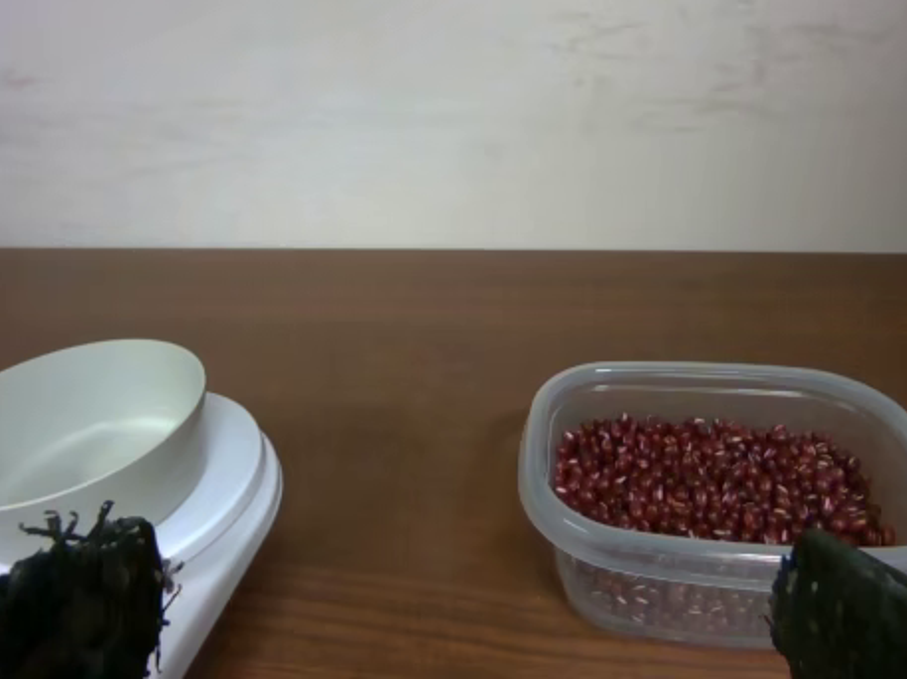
Quick one: lateral offset from the jaws to the bowl near (68, 437)? [meters]
Answer:
Left by 0.211 metres.
I need the approach-axis distance from the fingertips to the bowl near (68, 437). [meters]
Answer:
About 0.199 metres.
What's the forward offset of the white digital scale near (213, 533) from the fingertips along the tool axis? [meters]
Answer:
About 0.145 metres.
In which direction and by how much should the end effector translate sideways to align with the white digital scale near (213, 533)? [meters]
Answer:
Left by 0.118 metres.
